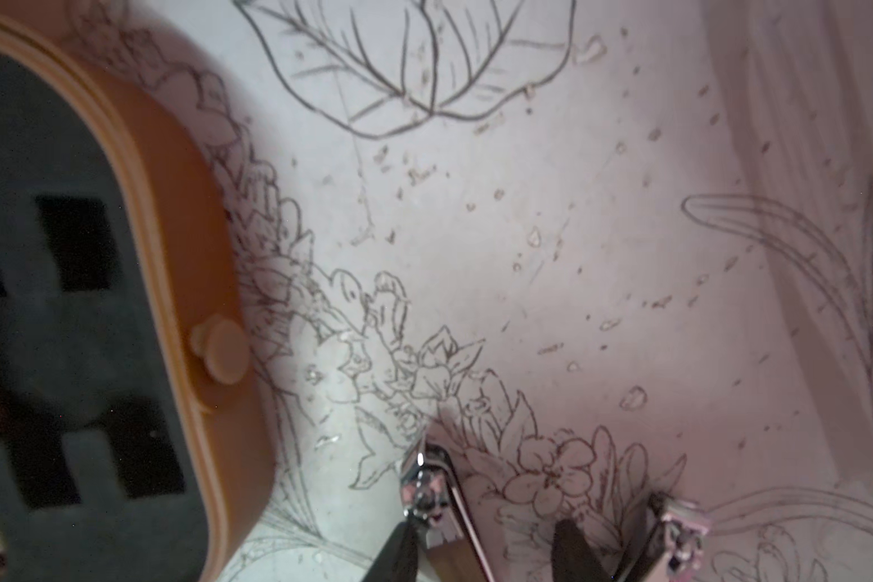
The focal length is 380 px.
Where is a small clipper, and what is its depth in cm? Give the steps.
Pixel: (435, 507)
Edge pixels: (425, 553), (476, 533)
Size in pixels = √((476 - 425)² + (553 - 533)²) = 55 px
Actual size ≈ 1.2 cm
Distance = focal length · actual size / size in pixels = 380 · 1.2 / 55 = 8.3 cm
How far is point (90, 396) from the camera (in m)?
0.081
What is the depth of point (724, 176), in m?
0.081
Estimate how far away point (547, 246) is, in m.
0.083
